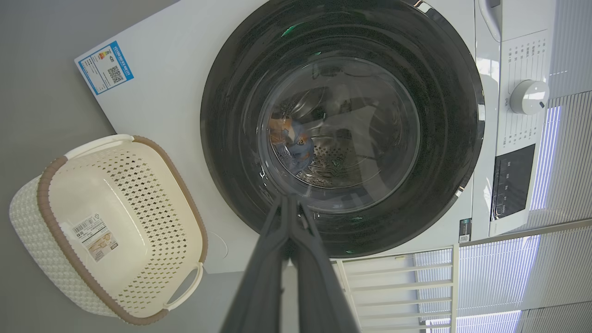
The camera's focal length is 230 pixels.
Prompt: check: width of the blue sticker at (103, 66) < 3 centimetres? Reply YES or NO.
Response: NO

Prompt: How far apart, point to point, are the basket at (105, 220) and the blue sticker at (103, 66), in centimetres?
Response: approx. 29 centimetres

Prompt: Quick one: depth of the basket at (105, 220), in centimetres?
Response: approx. 42 centimetres

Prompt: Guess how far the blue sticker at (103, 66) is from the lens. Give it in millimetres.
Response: approx. 405 millimetres

